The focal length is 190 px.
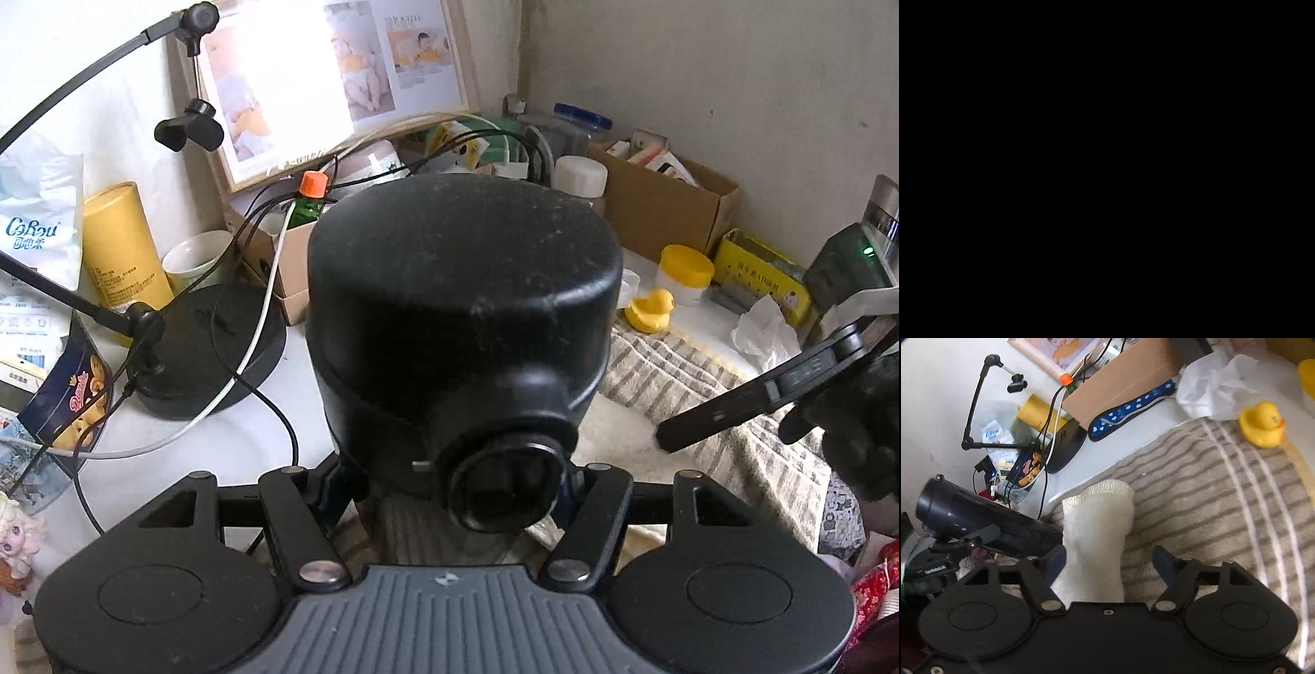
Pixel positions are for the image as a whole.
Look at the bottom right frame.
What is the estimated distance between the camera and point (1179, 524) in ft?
0.546

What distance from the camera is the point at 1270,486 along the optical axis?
0.115m

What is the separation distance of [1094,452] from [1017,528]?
0.679ft

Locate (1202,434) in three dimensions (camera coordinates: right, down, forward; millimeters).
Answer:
(104, -79, 186)

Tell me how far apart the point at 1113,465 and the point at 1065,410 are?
0.595ft

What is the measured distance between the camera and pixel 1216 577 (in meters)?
0.074

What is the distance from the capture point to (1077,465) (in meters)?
0.378

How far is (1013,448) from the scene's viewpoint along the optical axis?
430 mm

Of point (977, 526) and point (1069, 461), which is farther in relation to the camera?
point (1069, 461)

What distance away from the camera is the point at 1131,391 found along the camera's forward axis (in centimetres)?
31.9

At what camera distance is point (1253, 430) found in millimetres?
125

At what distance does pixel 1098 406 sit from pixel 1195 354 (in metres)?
0.220

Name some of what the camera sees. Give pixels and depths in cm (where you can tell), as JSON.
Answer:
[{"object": "striped towel", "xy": [1199, 503], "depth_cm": 16.0}, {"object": "white cloth", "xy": [1097, 524]}]

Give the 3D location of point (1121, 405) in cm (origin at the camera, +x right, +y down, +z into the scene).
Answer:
(2.4, -19.5, 33.9)

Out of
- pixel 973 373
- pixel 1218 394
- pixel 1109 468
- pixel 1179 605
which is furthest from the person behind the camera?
pixel 973 373

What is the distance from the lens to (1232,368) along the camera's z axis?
0.453ft

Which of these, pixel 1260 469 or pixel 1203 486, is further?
pixel 1203 486

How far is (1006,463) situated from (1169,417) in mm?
441
